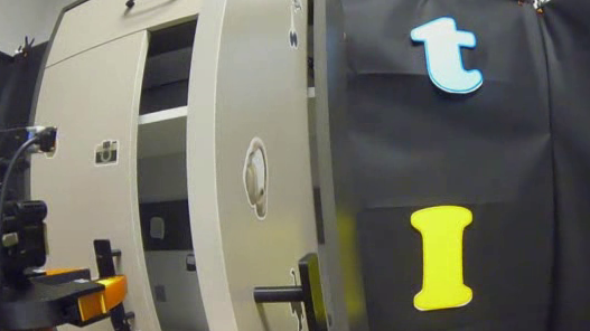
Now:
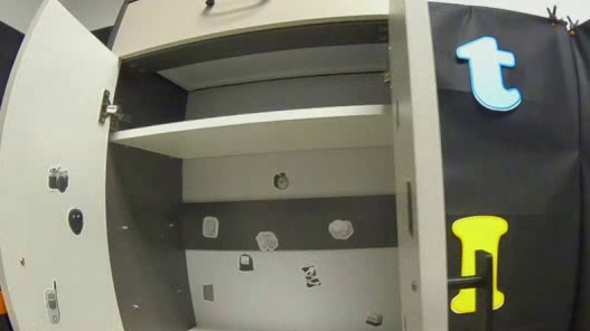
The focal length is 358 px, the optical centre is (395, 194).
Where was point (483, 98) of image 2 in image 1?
[439, 81]
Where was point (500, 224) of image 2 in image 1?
[465, 214]
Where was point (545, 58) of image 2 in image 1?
[511, 37]
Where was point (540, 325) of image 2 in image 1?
[514, 323]
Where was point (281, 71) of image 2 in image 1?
hidden
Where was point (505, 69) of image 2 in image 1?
[465, 50]
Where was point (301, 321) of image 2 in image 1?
hidden
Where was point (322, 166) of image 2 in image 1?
hidden
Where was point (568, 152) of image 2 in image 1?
[538, 135]
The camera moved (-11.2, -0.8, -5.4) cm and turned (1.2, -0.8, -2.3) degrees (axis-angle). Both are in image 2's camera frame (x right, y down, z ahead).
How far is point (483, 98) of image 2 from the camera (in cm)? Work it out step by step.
In image 1: (439, 81)
Lens distortion: too large to triangulate
Depth by eye ≈ 106.8 cm
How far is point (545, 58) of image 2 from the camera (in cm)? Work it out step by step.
In image 1: (511, 37)
Lens distortion: too large to triangulate
Depth by eye ≈ 113.7 cm
